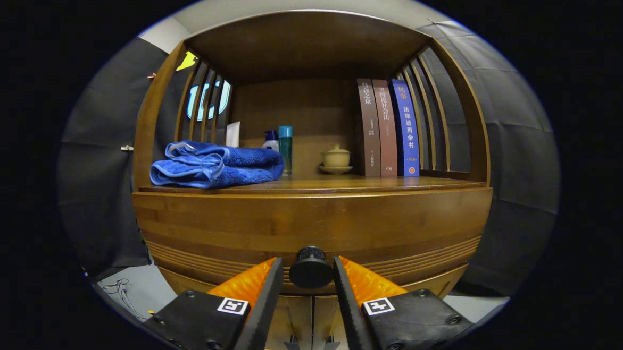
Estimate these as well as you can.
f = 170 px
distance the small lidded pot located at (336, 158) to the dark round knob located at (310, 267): 33 cm.
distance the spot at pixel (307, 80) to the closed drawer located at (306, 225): 54 cm.
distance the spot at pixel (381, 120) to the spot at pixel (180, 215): 41 cm.
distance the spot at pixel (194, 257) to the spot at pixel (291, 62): 55 cm.
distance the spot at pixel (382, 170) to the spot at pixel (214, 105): 47 cm.
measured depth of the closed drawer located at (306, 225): 16 cm.
